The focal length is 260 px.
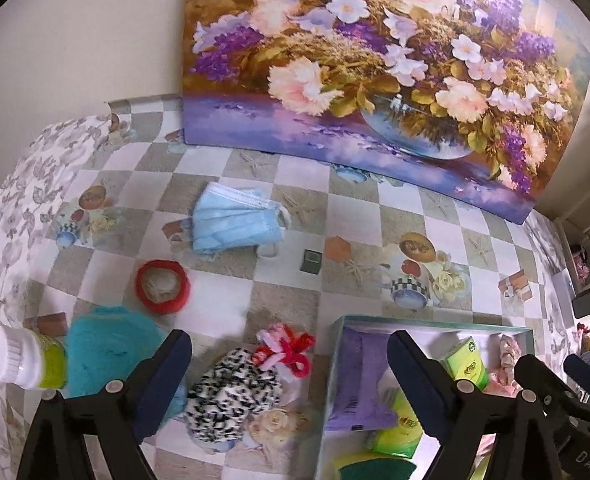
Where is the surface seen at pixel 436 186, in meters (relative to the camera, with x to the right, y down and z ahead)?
(0.209, -0.083, 0.335)

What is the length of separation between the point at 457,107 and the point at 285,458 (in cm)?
43.2

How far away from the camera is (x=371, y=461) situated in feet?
0.48

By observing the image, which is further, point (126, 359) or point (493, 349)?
point (493, 349)

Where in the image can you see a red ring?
[161, 286]

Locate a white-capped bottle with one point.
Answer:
(19, 358)

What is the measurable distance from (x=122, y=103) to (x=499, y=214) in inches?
26.20

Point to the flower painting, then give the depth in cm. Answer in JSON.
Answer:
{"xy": [373, 70], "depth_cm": 24.2}

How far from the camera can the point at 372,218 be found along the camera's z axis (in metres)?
0.30

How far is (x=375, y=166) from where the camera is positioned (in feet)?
1.09

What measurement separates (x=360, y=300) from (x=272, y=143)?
0.22 m

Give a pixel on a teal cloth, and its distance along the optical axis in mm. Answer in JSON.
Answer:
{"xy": [108, 351], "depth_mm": 119}

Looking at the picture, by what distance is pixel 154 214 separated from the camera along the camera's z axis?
0.27 meters

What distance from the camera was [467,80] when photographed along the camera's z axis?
221 mm

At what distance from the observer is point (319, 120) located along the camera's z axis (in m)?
0.30

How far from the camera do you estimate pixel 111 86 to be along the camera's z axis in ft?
1.10

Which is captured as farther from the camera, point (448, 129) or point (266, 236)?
point (448, 129)

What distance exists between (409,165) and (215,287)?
0.29 m

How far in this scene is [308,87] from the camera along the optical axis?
26.8 centimetres

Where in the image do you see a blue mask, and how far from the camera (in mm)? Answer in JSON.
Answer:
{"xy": [238, 223], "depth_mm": 244}

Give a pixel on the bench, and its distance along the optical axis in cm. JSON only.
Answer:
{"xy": [213, 293], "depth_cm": 23.6}

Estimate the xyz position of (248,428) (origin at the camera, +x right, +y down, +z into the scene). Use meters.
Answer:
(-0.040, 0.163, 0.179)

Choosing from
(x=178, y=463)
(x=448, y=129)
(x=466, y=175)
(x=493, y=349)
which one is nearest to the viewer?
(x=178, y=463)
